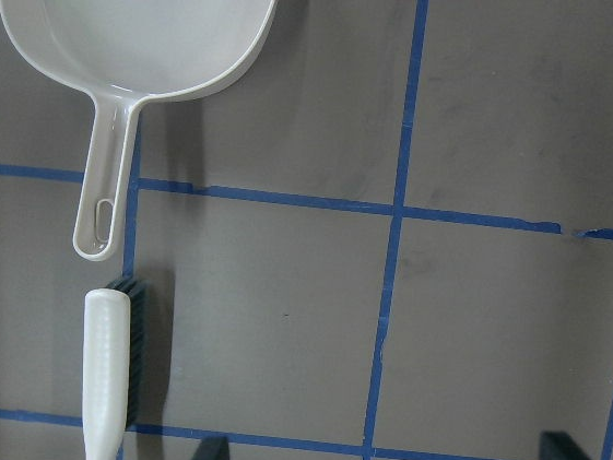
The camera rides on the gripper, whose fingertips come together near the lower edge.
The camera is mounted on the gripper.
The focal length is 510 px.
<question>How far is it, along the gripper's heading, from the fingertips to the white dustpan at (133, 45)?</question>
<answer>about 30.8 cm</answer>
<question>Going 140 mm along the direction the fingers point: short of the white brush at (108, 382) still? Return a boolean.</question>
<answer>true</answer>
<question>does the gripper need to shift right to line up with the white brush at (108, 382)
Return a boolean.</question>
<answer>false</answer>
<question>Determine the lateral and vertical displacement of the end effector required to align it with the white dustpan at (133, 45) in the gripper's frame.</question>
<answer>20.0 cm left, 22.3 cm up</answer>
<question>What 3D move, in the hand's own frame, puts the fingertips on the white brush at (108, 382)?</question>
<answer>21.6 cm left, 7.1 cm down, 26.9 cm forward</answer>
